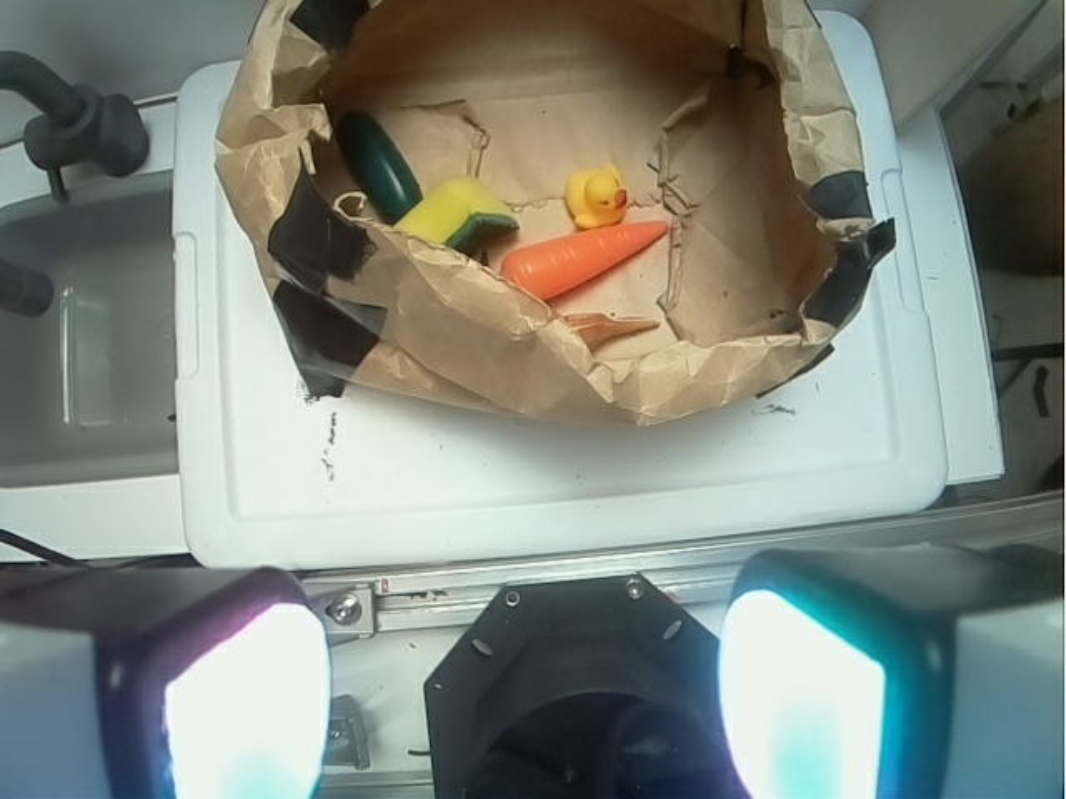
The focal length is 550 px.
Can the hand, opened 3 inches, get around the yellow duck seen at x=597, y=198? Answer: yes
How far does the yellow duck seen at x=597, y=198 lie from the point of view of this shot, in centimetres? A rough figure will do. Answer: around 28 centimetres
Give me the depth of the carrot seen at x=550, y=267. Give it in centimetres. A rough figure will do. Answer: around 28 centimetres
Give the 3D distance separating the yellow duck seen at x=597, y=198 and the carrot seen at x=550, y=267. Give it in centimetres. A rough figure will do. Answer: around 4 centimetres
